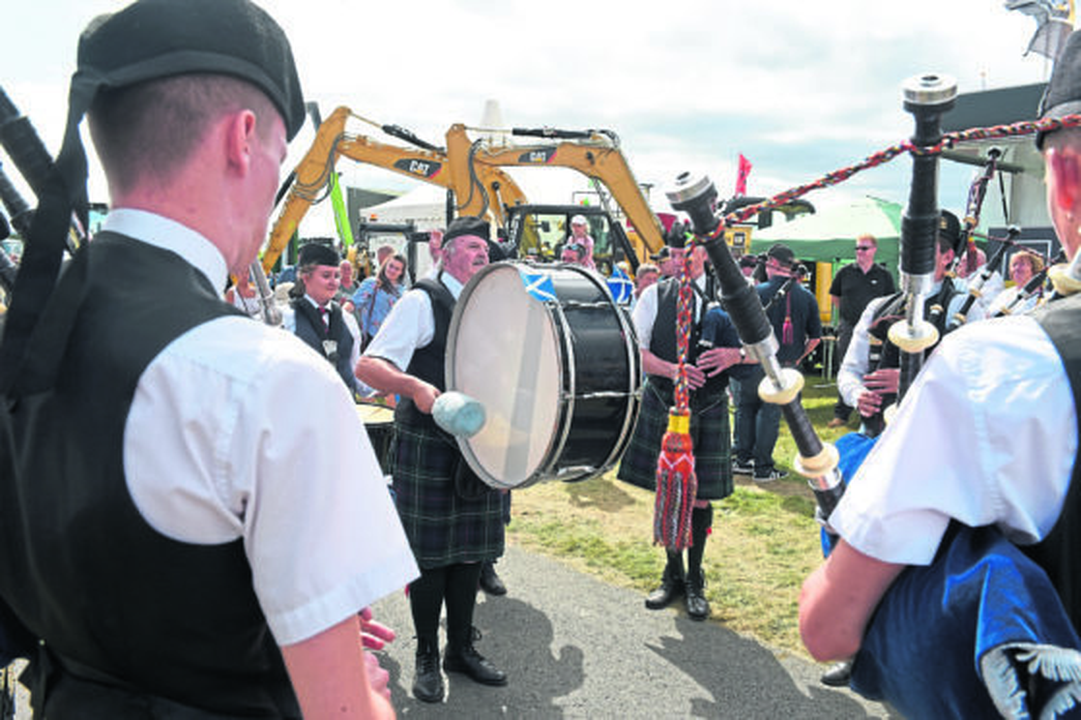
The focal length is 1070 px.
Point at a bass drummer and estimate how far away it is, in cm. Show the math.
Pixel: (438, 465)
Endpoints: (441, 697), (449, 225)
Apparent size = sqrt((449 - 441)^2 + (697 - 225)^2) = 472 px
Actual size ≈ 170.8 cm
Depth = focal length * actual size / apparent size = 1070 * 170.8 / 472 = 387.2 cm
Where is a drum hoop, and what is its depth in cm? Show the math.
Pixel: (451, 374)
Endpoints: (470, 279), (517, 488)
Apparent size = sqrt((517 - 470)^2 + (488 - 279)^2) = 214 px
Actual size ≈ 75.1 cm
Depth = focal length * actual size / apparent size = 1070 * 75.1 / 214 = 375.5 cm
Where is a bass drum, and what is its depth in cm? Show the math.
Pixel: (544, 374)
Endpoints: (525, 264), (561, 479)
Apparent size = sqrt((561 - 525)^2 + (479 - 264)^2) = 218 px
Actual size ≈ 72.5 cm
Depth = focal length * actual size / apparent size = 1070 * 72.5 / 218 = 355.8 cm
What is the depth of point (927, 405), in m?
1.895
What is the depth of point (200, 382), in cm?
180.7
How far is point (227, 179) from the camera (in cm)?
192.7
